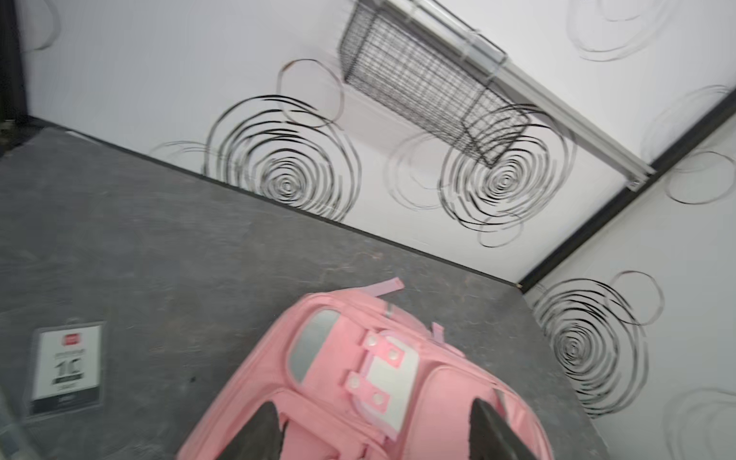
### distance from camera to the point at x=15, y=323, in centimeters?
Somewhere near 34.3 centimeters.

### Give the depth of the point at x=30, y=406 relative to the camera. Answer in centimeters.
Its depth is about 30.3 centimeters.

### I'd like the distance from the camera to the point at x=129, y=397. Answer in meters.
Around 0.346 meters.

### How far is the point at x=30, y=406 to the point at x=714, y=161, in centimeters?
Around 117.0 centimeters.

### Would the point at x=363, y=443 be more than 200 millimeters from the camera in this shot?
Yes.

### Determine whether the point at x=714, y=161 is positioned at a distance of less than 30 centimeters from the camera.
No.

